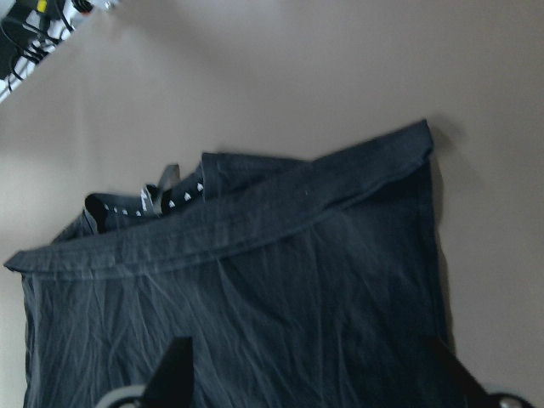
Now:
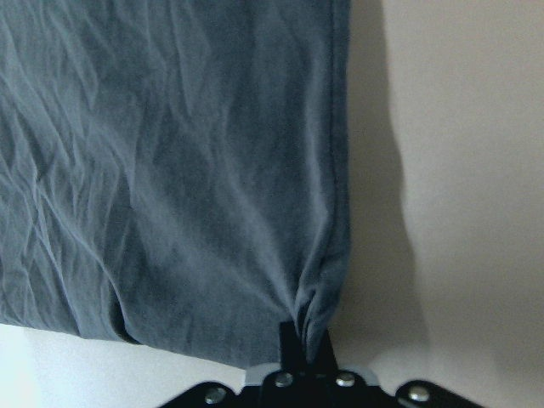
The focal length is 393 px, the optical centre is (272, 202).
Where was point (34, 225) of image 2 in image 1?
out of view
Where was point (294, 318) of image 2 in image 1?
out of view
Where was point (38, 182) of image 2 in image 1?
out of view
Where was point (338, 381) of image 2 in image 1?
on the gripper
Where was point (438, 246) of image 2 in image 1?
out of view
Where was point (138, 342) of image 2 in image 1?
out of view
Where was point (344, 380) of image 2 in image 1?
on the gripper
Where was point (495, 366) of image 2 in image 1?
out of view
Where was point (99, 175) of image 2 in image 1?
out of view
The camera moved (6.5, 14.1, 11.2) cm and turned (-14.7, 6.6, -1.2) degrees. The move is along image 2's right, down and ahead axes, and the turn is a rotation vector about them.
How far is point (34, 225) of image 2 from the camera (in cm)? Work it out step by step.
Match in image 1: out of view, so can't triangulate
Estimated depth ≈ 26.1 cm
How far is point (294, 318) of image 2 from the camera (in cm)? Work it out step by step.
Match in image 1: out of view, so can't triangulate
Estimated depth ≈ 15.7 cm
